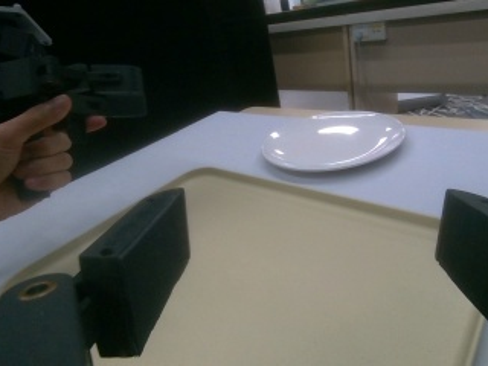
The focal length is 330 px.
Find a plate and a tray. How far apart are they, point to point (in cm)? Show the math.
Plate: at (331, 141), depth: about 46.1 cm
Tray: at (302, 266), depth: about 28.2 cm
Difference in the image plane: about 13.9 cm
Depth difference = 46.1 - 28.2 = 17.9 cm
Total distance = sqrt(difference in the image plane^2 + depth difference^2) = sqrt(13.9^2 + 17.9^2) = 22.7 cm
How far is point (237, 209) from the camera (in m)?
0.36
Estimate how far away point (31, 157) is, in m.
0.29
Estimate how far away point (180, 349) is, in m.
0.23
